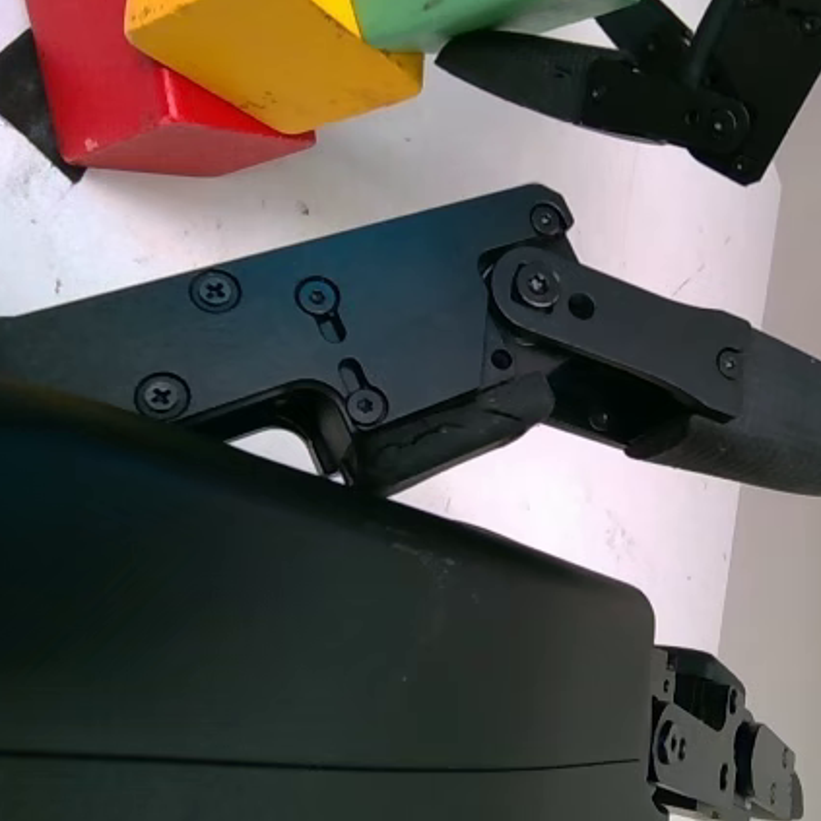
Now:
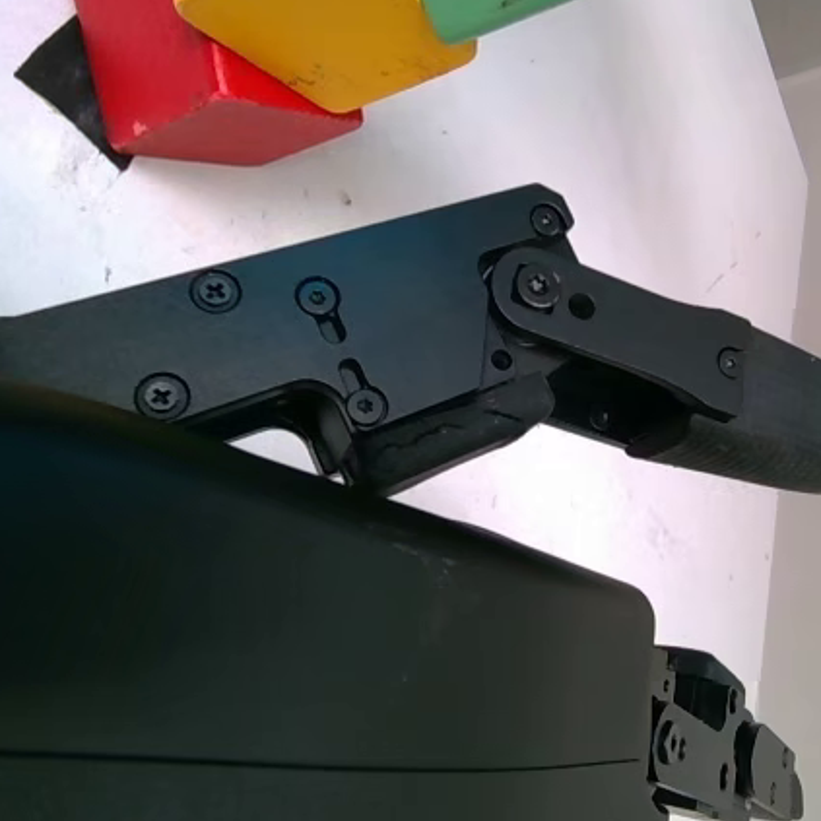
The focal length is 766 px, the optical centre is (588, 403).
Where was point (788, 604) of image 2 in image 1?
[749, 602]
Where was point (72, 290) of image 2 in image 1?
[22, 301]
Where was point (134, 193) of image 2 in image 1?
[87, 204]
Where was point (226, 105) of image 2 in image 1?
[176, 128]
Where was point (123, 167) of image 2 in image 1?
[75, 179]
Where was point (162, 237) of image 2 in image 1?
[114, 249]
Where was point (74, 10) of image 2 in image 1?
[28, 24]
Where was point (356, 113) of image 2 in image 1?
[308, 134]
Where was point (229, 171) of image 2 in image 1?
[185, 183]
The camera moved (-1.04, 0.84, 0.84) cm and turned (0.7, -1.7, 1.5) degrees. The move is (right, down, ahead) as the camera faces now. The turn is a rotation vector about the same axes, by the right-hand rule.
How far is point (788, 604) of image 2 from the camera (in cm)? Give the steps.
Match in image 1: (749, 602)
Lens distortion: small
Without the rotation = (749, 602) rotated by (-0.7, 1.7, -1.5) degrees = (779, 609)
Parallax in x = 779 - 788 = -9 px, too small to triangulate
Depth by eye ≈ 93.9 cm
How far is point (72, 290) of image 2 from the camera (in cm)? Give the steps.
Match in image 1: (22, 301)
Lens distortion: too large to triangulate
Depth by eye ≈ 18.7 cm
